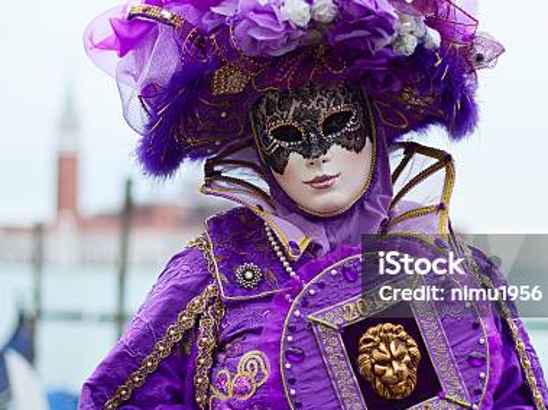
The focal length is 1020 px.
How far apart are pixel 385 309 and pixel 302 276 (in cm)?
13

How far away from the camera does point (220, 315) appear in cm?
152

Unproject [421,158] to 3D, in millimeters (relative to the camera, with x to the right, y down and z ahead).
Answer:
(242, -77, 1676)

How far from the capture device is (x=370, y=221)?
62.2 inches

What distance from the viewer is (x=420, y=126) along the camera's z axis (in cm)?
168

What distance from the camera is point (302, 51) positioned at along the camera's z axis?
1.50m

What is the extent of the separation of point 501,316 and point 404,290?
168 mm

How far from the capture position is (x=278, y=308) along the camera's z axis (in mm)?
1491

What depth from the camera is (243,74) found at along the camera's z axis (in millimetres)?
1530

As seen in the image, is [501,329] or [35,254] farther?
[35,254]

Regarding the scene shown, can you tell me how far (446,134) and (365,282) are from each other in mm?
323

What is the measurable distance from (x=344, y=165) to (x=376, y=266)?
0.16 meters

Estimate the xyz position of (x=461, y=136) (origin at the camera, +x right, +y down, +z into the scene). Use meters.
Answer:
(0.30, -0.11, 1.64)

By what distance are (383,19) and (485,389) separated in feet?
1.77

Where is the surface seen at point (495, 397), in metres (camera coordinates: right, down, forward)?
(0.32, 0.28, 1.49)

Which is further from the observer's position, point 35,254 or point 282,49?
point 35,254

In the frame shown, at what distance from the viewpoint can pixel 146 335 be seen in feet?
4.91

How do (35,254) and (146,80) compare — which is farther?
(35,254)

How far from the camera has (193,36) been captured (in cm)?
150

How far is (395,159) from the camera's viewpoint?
1.71m

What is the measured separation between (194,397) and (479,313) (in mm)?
432
